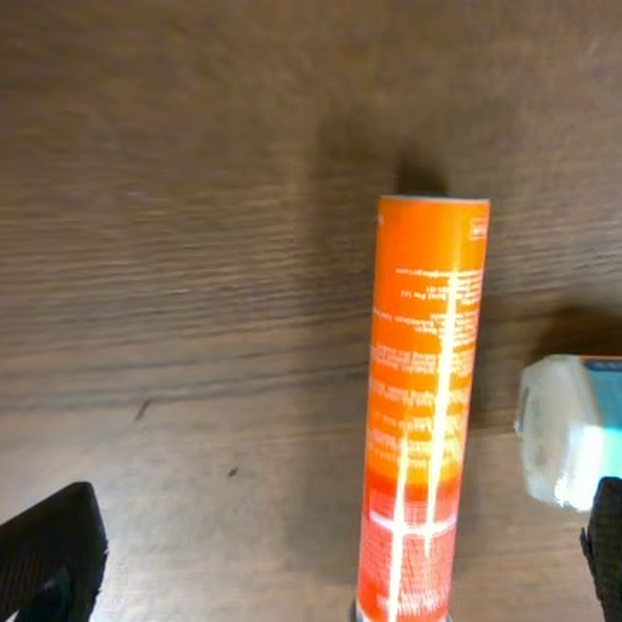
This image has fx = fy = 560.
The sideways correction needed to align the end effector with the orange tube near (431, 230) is 2 cm right.
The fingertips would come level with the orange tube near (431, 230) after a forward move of 5 cm.
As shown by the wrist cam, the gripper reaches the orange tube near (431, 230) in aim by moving up.
